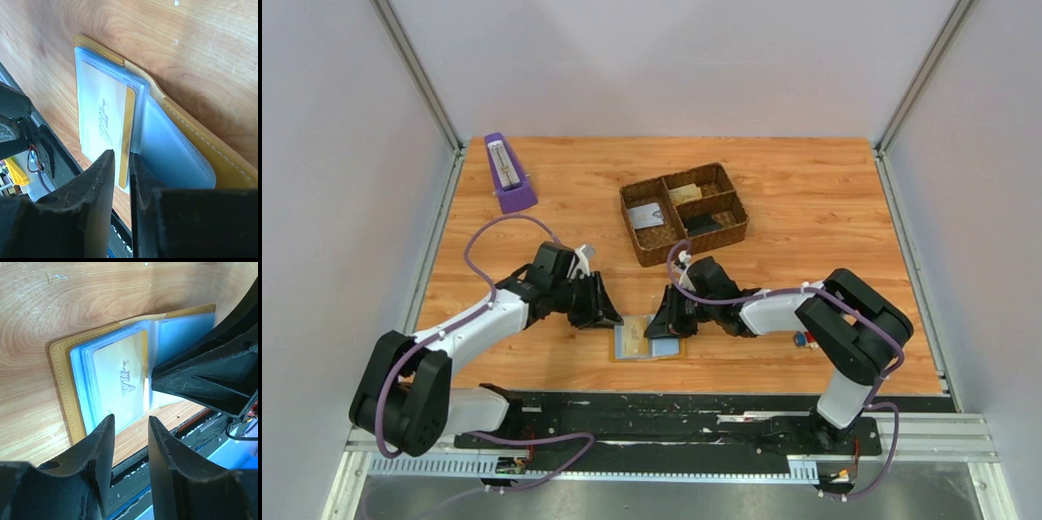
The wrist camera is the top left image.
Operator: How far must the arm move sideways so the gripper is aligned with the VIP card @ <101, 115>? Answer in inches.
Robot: Taken left-right from the claw, the VIP card @ <101, 115> is located 0.6 in to the left.
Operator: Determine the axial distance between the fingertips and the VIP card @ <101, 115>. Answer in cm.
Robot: In the pointing direction, the distance still to close between the jaws and the VIP card @ <101, 115> is 3.2 cm.
